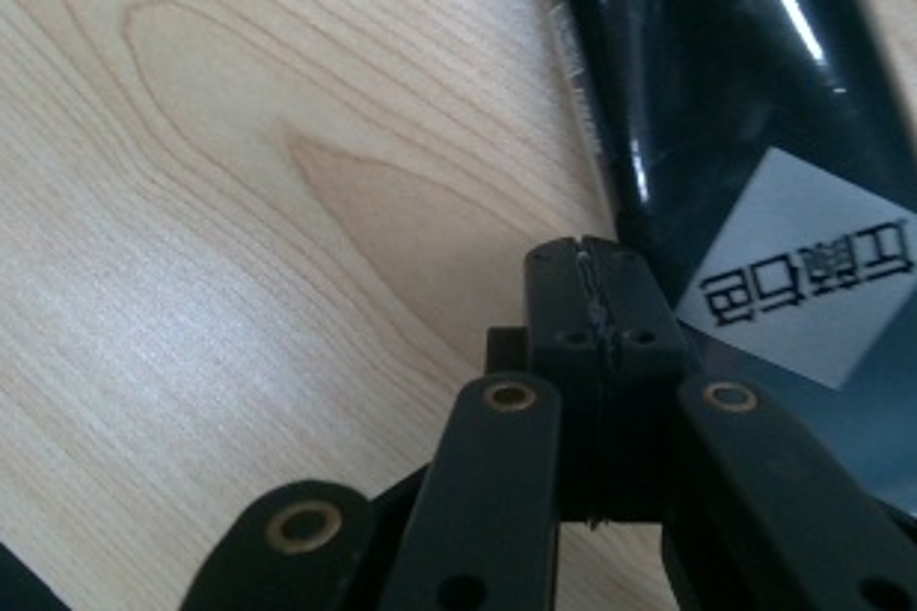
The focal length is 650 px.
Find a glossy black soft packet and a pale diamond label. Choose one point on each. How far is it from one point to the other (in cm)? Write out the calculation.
Glossy black soft packet: pixel (776, 206), depth: about 9.2 cm
Pale diamond label: pixel (820, 256), depth: about 9.3 cm
Difference in the image plane: about 1.0 cm
Depth difference = 9.3 - 9.2 = 0.1 cm
Total distance = sqrt(difference in the image plane^2 + depth difference^2) = sqrt(1.0^2 + 0.1^2) = 1.0 cm
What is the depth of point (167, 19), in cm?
12.4
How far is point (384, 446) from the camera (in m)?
0.122
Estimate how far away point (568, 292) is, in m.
0.085
